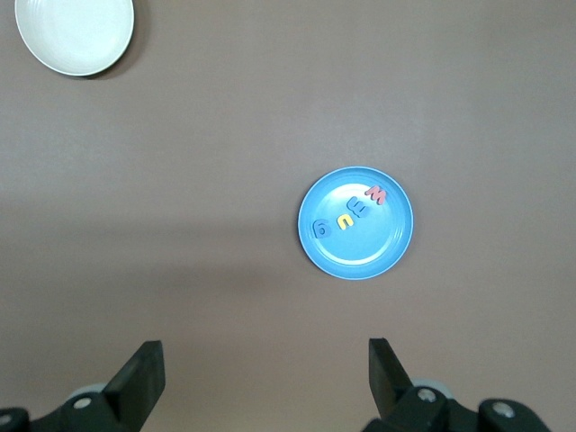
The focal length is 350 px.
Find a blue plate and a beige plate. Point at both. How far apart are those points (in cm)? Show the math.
Blue plate: pixel (360, 247), depth: about 61.5 cm
Beige plate: pixel (75, 31), depth: about 59.5 cm
Gap in the image plane: about 61.9 cm
Depth gap = 61.5 - 59.5 = 2.0 cm
Total distance = sqrt(gap in the image plane^2 + depth gap^2) = sqrt(61.9^2 + 2.0^2) = 61.9 cm
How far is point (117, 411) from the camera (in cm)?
11.2
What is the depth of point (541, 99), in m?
0.587
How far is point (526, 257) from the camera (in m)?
0.616
